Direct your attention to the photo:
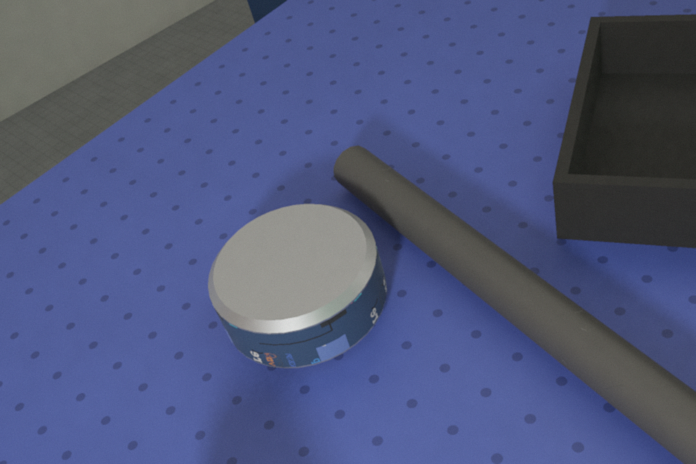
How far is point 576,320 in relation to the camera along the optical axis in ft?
1.20

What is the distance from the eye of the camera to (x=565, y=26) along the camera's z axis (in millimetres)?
568

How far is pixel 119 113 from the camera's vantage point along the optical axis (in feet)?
7.44

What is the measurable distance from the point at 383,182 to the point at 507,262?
0.09 metres

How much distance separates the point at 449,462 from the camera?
14.21 inches

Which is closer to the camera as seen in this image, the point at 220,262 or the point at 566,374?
the point at 566,374

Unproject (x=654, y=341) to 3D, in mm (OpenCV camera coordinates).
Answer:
(135, 48, 381)

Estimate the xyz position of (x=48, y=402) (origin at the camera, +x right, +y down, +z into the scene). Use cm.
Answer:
(-15.1, 8.6, 43.4)

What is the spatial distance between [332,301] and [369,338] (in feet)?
0.12

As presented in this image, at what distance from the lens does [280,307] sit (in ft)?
1.30

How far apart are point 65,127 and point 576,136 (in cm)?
205.1

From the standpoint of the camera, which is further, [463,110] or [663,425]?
[463,110]

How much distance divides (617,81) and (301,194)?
0.652 feet

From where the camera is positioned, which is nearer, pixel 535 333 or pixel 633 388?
pixel 633 388

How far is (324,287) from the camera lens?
1.311 ft

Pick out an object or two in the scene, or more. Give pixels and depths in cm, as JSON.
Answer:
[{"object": "can", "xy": [299, 286], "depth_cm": 40.4}]

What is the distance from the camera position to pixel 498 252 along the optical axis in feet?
1.33

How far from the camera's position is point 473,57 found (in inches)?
22.30
